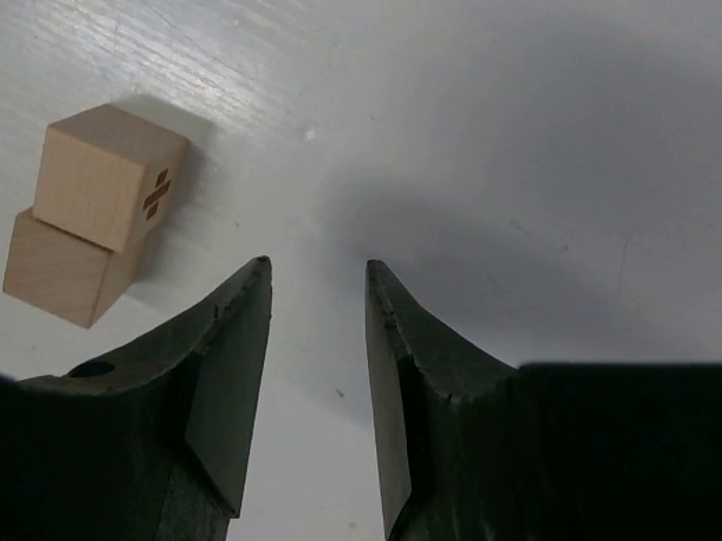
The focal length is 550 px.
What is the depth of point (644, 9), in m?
0.14
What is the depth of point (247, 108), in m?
0.17
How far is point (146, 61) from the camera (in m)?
0.17
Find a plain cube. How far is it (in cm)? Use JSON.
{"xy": [110, 165], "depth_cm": 14.7}
